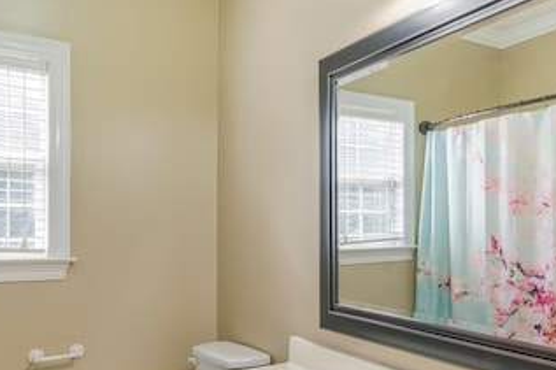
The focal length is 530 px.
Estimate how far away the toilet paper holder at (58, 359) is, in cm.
236.3
